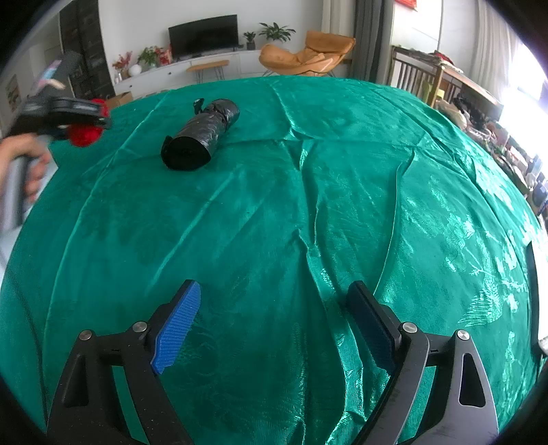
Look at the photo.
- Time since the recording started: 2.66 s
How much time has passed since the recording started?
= 2.66 seconds have passed since the recording started.
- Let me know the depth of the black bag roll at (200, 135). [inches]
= 6.5
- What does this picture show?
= A table covered with a creased green cloth has a black roll lying on it, with gripper fingers in the foreground, a hand and a blurred device at the left, and a living room behind.
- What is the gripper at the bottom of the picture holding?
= The gripper isn't holding anything; its fingers are open and apart.
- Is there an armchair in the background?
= Yes, there is a tan armchair in the background.
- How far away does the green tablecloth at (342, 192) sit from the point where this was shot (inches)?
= 6.2
